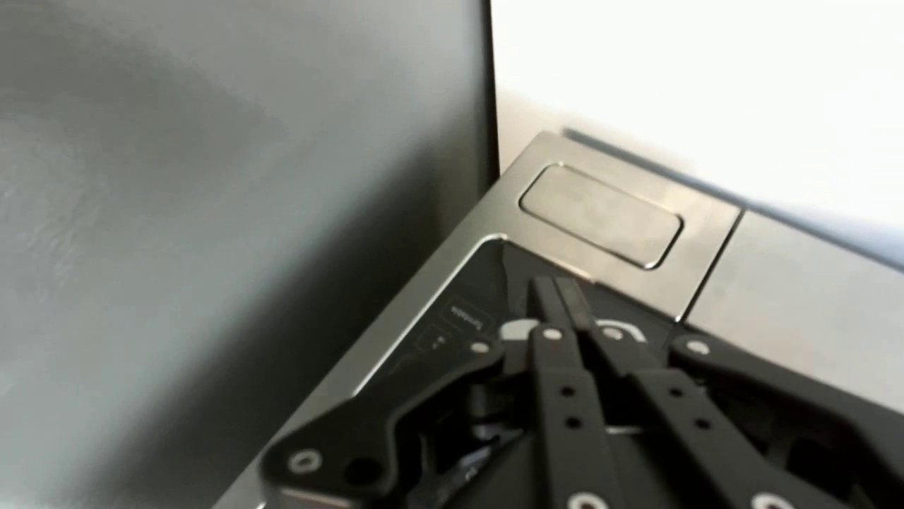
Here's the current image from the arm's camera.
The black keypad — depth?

20.1 cm.

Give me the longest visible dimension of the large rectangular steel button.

6.3 cm.

